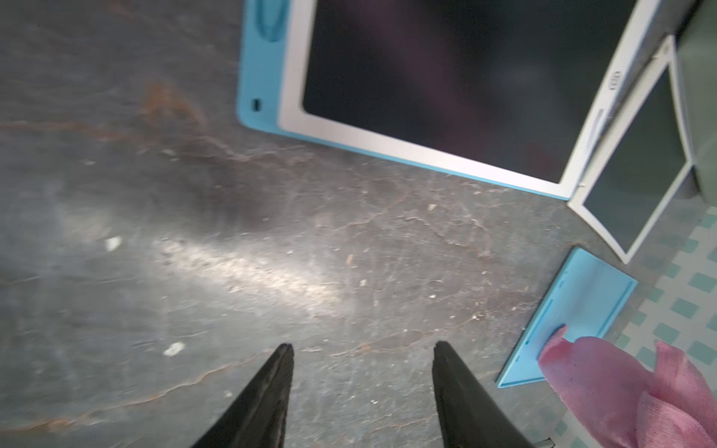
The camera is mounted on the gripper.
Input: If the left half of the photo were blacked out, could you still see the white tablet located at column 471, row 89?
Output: yes
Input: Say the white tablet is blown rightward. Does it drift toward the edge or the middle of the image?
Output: the edge
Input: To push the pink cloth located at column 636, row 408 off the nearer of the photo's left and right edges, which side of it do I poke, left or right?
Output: left
